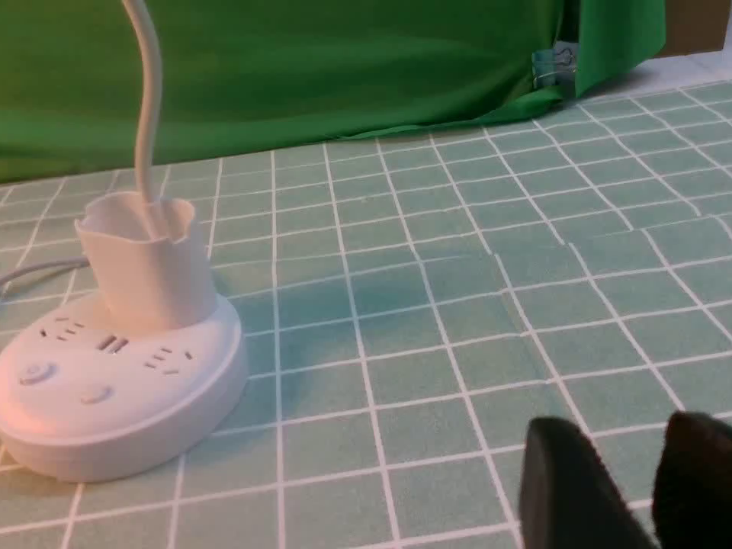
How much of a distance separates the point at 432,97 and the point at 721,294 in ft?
1.070

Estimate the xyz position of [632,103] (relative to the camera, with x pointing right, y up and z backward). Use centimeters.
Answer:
(24.1, 15.5, -63.4)

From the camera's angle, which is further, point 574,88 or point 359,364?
point 574,88

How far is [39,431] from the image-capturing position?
322mm

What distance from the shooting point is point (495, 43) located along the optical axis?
0.620 metres

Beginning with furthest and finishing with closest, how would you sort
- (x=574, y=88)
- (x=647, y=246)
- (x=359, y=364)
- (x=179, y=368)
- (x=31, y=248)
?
(x=574, y=88) > (x=31, y=248) > (x=647, y=246) > (x=359, y=364) > (x=179, y=368)

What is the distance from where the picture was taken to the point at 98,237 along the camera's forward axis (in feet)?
1.148

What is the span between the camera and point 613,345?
1.213ft

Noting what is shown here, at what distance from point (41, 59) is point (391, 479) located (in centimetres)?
48.5

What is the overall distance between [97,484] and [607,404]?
0.811 feet

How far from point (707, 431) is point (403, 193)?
0.446m

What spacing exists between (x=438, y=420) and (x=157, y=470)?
0.137 metres

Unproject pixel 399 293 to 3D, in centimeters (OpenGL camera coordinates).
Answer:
(2.1, -1.2, -43.0)

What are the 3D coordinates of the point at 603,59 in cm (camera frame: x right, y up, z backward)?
(22.1, 19.9, -65.0)

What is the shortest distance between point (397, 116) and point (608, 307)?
0.307 metres

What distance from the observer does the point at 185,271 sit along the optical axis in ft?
1.172

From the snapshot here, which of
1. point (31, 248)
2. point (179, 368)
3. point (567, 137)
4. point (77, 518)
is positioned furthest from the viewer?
point (567, 137)

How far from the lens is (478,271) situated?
44.0cm

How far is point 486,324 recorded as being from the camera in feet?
1.301

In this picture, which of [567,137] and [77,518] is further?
[567,137]

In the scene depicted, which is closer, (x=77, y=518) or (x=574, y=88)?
(x=77, y=518)

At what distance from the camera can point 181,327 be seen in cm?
37.1

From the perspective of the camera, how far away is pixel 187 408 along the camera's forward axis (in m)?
0.330
